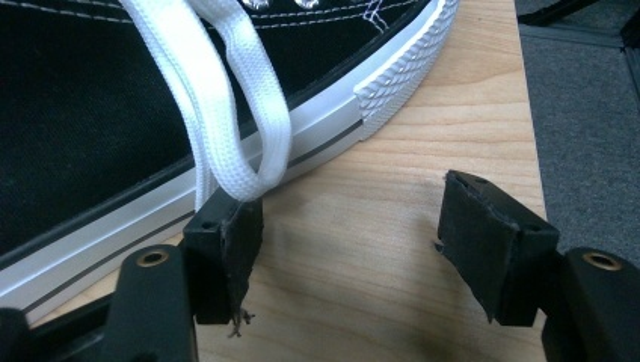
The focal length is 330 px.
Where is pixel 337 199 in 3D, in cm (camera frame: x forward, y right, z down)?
(14.6, 0.8, 0.9)

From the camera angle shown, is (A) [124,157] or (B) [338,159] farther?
(B) [338,159]

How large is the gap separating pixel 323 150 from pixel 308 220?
0.103 ft

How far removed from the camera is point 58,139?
130 mm

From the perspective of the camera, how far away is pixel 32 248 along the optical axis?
0.381ft

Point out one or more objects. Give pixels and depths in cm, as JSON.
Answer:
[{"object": "black-and-white sneaker", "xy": [92, 113], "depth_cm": 13.4}]

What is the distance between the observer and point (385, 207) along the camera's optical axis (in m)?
0.143

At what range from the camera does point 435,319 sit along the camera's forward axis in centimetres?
12.4

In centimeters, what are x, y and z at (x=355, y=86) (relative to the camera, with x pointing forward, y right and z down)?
(12.9, 1.4, -3.7)

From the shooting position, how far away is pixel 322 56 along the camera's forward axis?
140mm

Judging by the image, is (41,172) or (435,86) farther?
(435,86)

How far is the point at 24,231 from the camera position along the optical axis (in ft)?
0.396

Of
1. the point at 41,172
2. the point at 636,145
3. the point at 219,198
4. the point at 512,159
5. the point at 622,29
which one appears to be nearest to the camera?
the point at 219,198

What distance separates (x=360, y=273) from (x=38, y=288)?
0.125 m

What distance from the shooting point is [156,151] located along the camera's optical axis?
130mm

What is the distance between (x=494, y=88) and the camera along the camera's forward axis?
6.48 inches

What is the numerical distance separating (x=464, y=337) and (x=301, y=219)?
0.078 meters

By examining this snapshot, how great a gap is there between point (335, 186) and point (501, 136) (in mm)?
82
